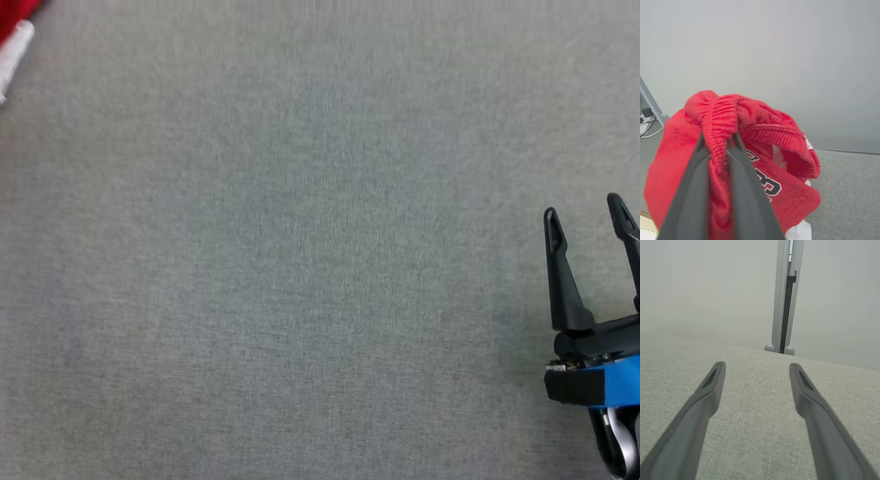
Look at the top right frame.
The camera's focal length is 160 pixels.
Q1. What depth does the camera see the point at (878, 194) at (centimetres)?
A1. ~24.8 centimetres

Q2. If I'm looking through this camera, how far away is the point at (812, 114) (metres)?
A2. ~0.539 metres

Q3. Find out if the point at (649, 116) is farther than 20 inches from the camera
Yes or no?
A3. yes

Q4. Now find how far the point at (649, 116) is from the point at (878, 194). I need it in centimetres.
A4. ~127.5 centimetres

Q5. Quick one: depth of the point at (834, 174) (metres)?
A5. ~0.277 metres

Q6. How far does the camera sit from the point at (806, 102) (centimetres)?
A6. ~51.2 centimetres

